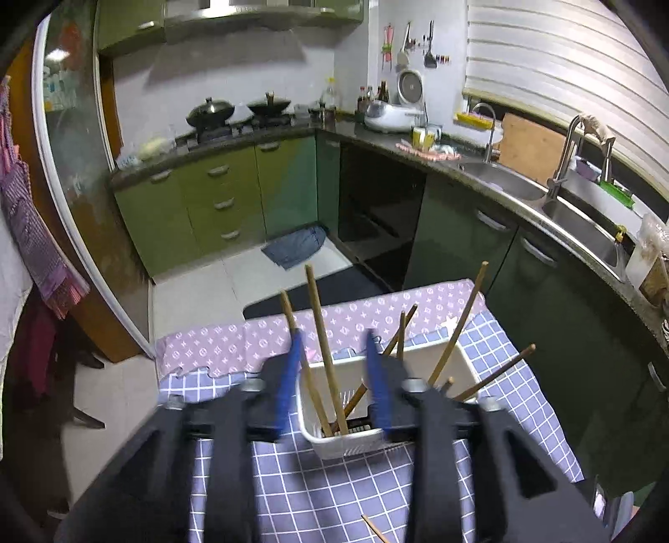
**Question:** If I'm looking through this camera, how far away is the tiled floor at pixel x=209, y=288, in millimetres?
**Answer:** 1495 millimetres.

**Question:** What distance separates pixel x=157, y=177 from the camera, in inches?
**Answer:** 43.3 inches.

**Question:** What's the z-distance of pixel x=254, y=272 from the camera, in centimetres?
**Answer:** 161.6 centimetres.

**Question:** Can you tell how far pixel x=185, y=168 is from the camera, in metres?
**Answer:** 1.171 metres.

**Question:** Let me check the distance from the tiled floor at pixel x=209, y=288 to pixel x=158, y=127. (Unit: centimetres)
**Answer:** 123.0 centimetres.

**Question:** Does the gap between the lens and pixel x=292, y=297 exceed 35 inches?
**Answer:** Yep.

